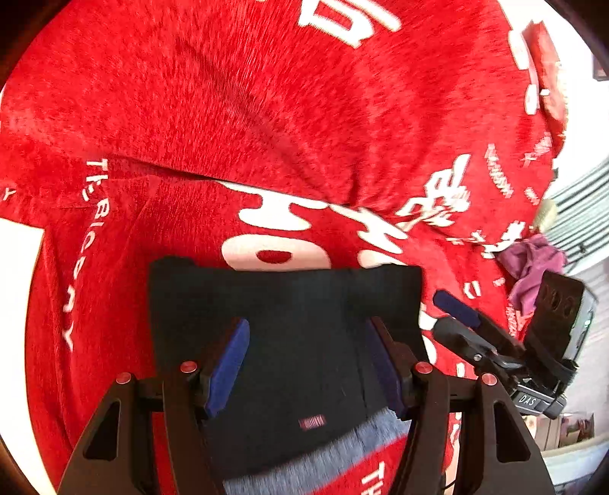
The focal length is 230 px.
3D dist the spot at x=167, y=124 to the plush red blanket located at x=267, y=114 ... 10.3 centimeters
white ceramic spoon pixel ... not in the image
